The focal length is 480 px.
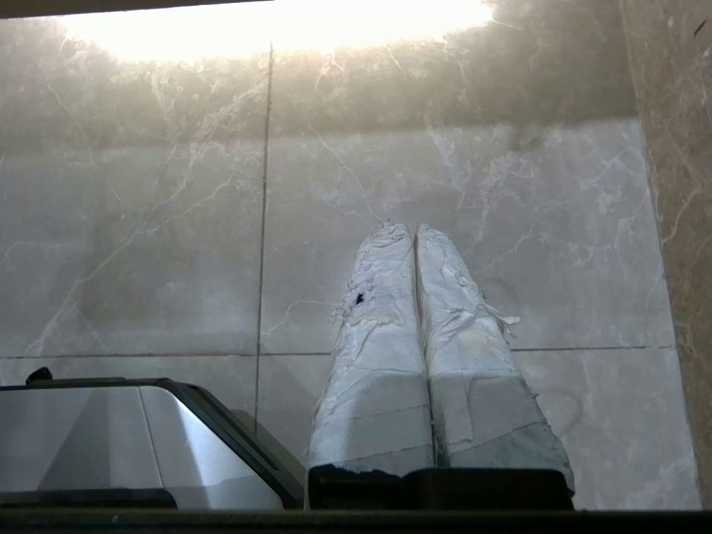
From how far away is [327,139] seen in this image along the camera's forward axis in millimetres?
727

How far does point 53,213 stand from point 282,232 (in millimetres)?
362

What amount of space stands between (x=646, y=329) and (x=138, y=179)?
0.757m

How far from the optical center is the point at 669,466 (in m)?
0.574

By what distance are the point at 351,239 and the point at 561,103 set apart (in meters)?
0.374

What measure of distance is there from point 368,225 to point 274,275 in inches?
5.99

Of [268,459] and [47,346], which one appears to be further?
[47,346]

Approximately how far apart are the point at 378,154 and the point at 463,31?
0.821 feet

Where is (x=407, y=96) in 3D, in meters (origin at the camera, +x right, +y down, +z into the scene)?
(0.080, -0.261, 0.732)

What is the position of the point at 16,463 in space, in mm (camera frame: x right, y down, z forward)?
(-293, 170, 417)

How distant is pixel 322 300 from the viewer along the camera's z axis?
0.669 meters

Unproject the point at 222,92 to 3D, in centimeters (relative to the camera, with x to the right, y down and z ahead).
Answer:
(-21.0, -27.7, 76.4)

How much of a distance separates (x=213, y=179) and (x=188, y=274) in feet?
0.489

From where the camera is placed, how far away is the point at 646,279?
0.626 meters

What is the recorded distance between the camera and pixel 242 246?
0.699m

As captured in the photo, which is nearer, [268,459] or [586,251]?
[268,459]

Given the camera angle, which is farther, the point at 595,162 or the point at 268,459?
the point at 595,162

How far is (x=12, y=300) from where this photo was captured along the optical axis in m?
0.712

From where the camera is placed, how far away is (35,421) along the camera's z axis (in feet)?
1.391

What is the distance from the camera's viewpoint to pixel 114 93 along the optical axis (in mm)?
781

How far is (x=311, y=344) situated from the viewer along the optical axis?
0.655 m
